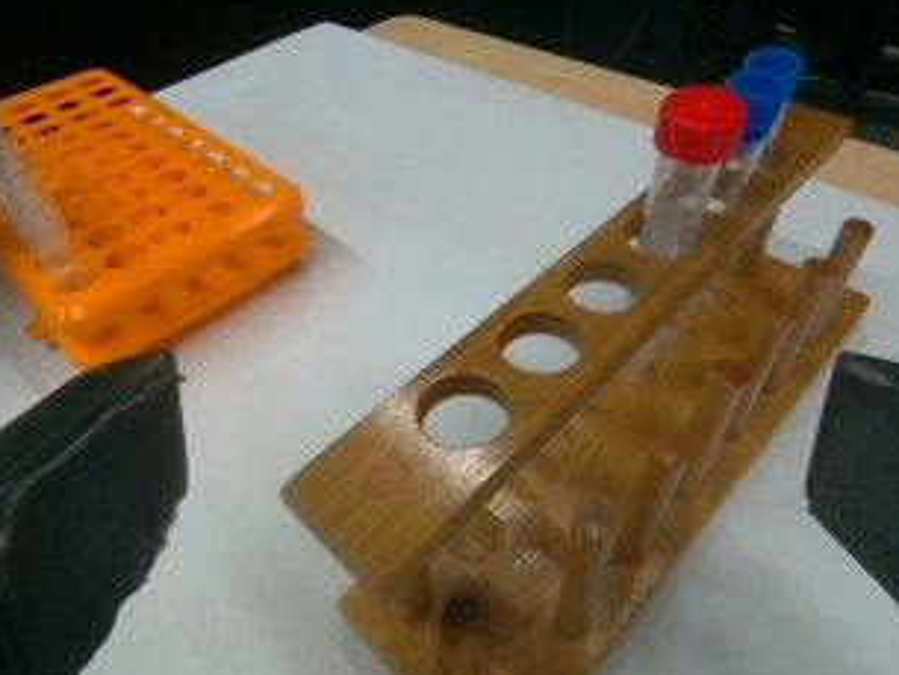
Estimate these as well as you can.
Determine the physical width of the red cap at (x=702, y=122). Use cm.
2.0 cm
